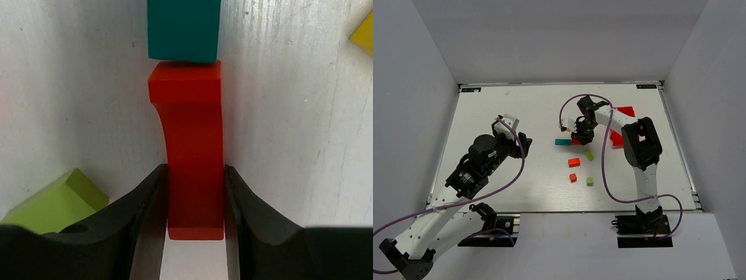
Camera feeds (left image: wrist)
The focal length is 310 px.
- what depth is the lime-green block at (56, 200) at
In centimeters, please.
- 14.9 centimeters
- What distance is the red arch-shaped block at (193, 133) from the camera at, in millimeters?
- 127 millimeters
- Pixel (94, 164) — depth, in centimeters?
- 15.2 centimeters
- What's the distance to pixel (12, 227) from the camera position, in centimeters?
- 3.7 centimeters
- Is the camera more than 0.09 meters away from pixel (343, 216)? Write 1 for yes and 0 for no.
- 1
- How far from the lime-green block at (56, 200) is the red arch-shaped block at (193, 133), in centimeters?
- 7.4 centimeters
